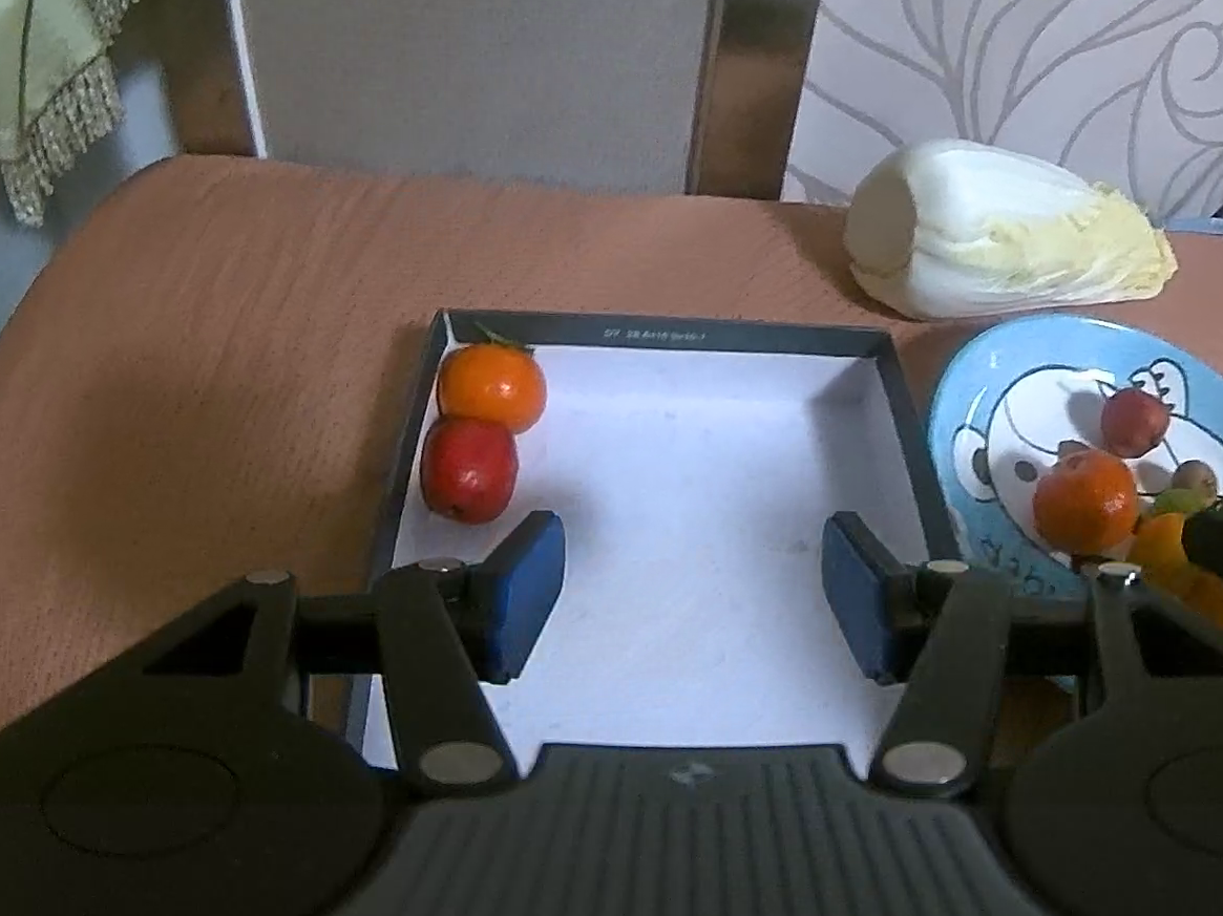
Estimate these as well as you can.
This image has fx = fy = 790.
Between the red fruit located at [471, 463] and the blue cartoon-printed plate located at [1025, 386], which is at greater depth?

blue cartoon-printed plate

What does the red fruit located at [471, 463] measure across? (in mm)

31

